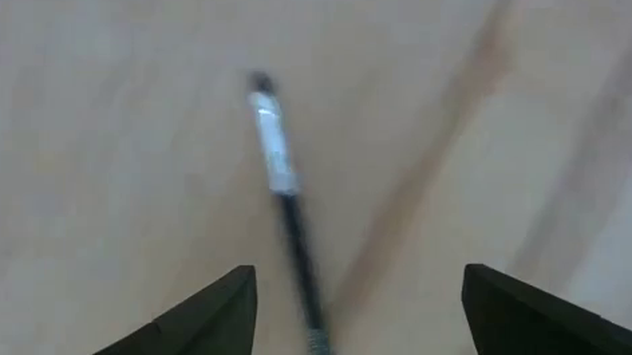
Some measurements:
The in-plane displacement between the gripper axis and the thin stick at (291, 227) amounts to 2 cm to the left and 0 cm up.
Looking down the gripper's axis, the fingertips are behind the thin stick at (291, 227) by 3 cm.
